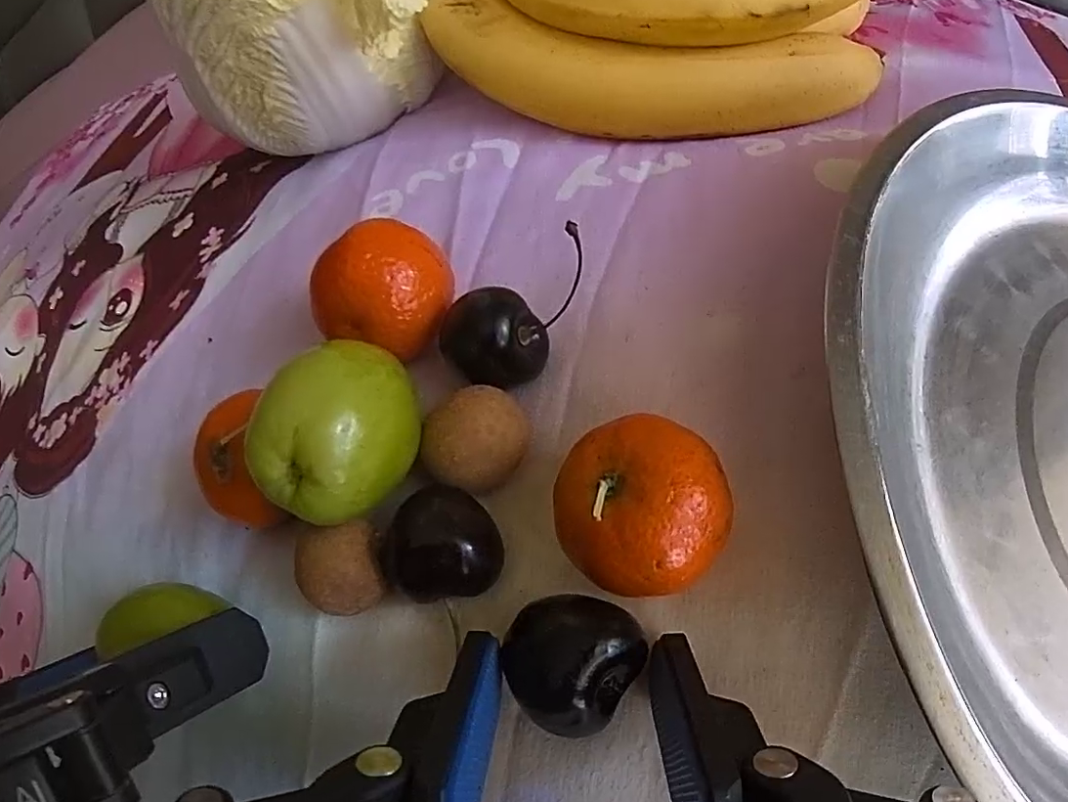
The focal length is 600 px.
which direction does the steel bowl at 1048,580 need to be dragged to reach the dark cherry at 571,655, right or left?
left
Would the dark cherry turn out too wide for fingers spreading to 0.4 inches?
yes
